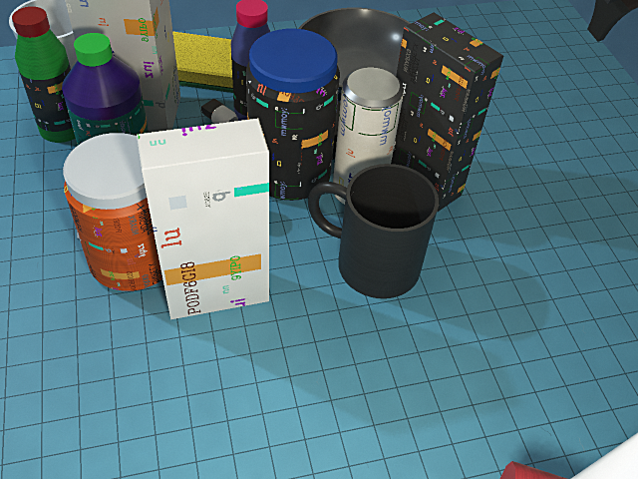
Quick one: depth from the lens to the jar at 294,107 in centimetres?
60.0cm

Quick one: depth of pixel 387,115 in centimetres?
60.2cm

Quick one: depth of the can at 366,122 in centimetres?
60.5cm

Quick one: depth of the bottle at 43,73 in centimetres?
66.6cm

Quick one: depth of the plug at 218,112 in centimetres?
74.7cm

